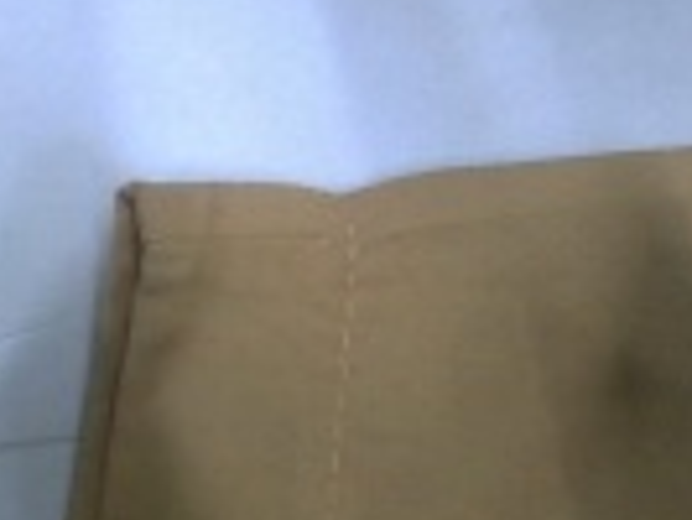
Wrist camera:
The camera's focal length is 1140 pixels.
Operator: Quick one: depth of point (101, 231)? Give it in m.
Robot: 0.11 metres
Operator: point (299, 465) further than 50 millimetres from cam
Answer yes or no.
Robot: yes
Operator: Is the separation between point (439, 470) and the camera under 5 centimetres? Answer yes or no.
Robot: no
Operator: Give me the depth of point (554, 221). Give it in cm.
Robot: 11 centimetres
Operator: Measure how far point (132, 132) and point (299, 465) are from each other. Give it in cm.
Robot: 4 centimetres
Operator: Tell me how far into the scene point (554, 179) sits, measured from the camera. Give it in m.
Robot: 0.12 metres
